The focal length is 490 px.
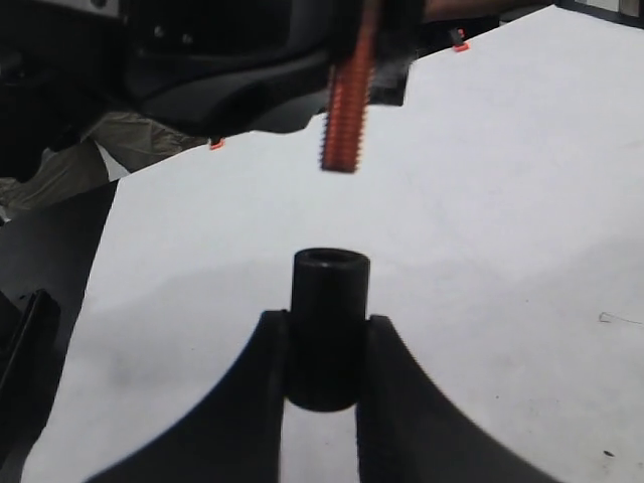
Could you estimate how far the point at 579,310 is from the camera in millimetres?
266

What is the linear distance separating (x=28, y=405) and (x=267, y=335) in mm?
342

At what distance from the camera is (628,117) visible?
14.87 inches

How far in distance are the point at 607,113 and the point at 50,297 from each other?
1.677 ft

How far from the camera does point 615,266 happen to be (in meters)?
0.280

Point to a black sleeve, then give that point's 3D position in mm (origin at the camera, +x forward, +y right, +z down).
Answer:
[331, 283], at (109, 2, 14)

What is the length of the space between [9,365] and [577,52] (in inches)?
22.54

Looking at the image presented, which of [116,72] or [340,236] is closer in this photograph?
[116,72]

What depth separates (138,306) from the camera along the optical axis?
0.410 m

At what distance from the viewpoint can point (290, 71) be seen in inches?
4.17

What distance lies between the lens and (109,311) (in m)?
0.419

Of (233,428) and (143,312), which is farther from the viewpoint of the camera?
(143,312)

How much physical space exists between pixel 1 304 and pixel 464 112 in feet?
1.482

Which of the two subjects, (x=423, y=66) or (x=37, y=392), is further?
(x=423, y=66)

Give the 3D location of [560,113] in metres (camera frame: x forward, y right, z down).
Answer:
(0.413, 0.197, -0.089)

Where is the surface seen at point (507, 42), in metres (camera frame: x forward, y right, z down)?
(0.558, 0.206, -0.199)

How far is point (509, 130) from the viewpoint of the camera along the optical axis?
1.381ft

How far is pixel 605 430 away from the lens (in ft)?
0.711
